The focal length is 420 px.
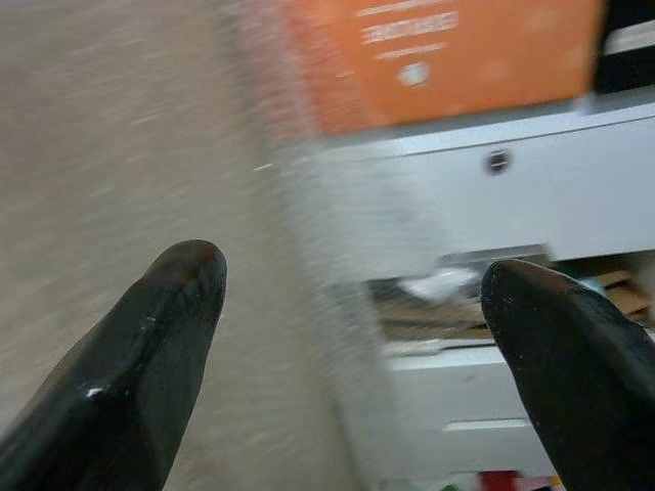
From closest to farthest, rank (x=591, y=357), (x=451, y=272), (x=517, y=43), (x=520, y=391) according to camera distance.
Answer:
1. (x=591, y=357)
2. (x=520, y=391)
3. (x=517, y=43)
4. (x=451, y=272)

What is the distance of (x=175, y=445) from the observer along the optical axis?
0.245 ft

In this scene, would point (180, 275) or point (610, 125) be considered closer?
point (180, 275)

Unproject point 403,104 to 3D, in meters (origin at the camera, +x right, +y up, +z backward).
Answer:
(0.062, 0.120, -0.357)

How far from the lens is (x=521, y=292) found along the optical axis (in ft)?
0.277

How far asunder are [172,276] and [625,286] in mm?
550

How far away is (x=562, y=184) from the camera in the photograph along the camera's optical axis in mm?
401

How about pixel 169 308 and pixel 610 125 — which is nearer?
pixel 169 308

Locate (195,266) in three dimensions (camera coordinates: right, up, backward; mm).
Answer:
(-27, -4, -83)

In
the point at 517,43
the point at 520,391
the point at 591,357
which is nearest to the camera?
the point at 591,357

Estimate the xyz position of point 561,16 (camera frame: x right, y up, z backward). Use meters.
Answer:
(0.175, 0.173, -0.314)

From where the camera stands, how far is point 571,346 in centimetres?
6.8

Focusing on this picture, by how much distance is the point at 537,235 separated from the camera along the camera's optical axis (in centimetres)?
43.5

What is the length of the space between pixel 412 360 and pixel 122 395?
20.36 inches

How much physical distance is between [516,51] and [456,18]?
56 millimetres

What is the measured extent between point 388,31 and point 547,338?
308 mm

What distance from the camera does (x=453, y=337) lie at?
51.8 cm

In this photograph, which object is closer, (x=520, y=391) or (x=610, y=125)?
(x=520, y=391)

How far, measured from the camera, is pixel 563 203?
41.3cm

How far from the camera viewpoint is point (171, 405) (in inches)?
2.72

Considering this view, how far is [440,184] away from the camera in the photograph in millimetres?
403

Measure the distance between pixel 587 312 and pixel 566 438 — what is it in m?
0.022
